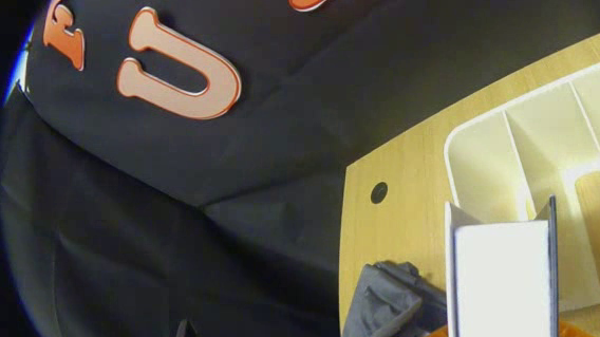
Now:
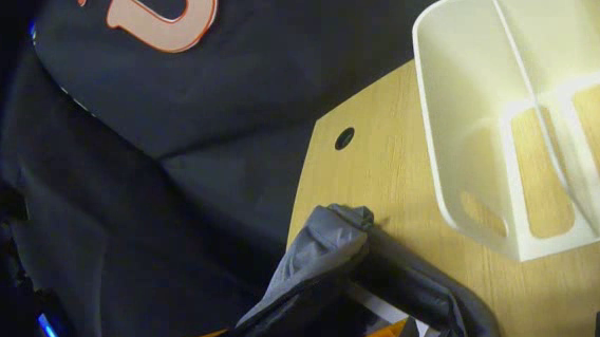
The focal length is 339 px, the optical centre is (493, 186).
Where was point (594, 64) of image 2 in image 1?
[594, 154]
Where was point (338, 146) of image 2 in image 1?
[374, 199]
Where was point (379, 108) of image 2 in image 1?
[408, 163]
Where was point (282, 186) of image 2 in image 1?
[321, 223]
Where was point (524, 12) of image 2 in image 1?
[533, 126]
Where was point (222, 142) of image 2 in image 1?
[260, 188]
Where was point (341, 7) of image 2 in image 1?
[363, 82]
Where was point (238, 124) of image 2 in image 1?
[274, 174]
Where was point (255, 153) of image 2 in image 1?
[292, 196]
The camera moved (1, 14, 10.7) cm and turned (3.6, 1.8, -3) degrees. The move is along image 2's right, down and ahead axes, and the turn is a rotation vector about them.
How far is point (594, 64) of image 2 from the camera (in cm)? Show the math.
Match in image 1: (594, 154)
Lens distortion: too large to triangulate
Depth by eye ~ 33.4 cm
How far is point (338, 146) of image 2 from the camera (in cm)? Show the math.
Match in image 1: (374, 199)
Lens distortion: too large to triangulate
Depth by eye ~ 55.9 cm
